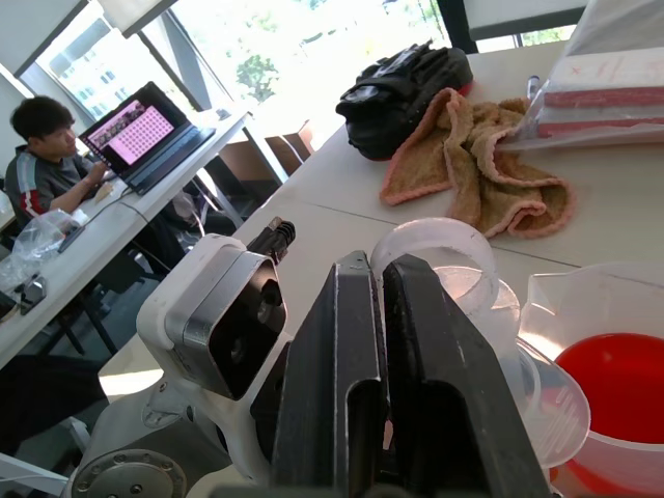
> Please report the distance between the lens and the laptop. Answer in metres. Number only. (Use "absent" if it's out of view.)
1.50
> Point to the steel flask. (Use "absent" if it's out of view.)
absent
